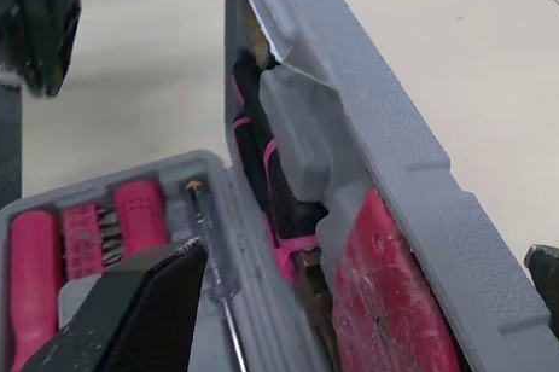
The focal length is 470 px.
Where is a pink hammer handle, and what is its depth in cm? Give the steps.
Pixel: (36, 256)
Opposite edges: (10, 294), (57, 294)
Apparent size = 57 - 10 = 47 px
Actual size ≈ 2.2 cm
Depth = focal length * actual size / apparent size = 470 * 2.2 / 47 = 22.0 cm
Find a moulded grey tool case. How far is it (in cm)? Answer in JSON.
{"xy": [315, 41], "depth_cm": 10.5}
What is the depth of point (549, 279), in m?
0.090
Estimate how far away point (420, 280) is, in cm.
7.7
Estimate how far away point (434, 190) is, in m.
0.083
